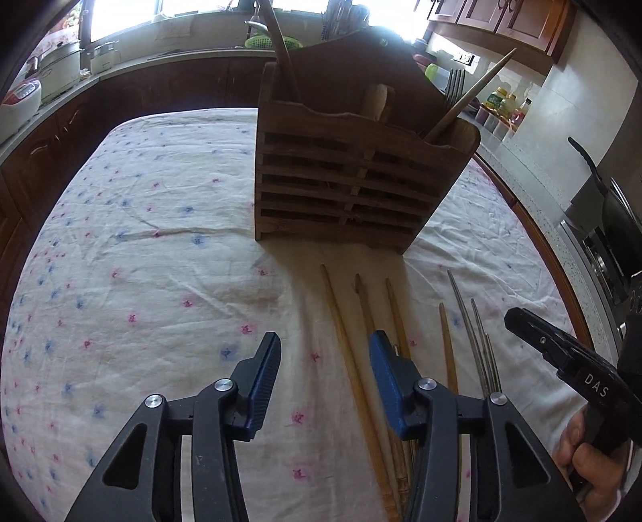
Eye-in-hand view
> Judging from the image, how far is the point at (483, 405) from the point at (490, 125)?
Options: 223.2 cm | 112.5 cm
112.5 cm
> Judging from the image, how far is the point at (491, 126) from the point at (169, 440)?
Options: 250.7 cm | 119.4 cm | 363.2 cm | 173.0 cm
119.4 cm
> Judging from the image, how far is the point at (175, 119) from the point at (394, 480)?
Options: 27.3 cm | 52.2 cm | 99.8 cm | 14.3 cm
52.2 cm
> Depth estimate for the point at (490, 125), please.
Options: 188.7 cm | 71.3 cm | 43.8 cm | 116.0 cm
71.3 cm
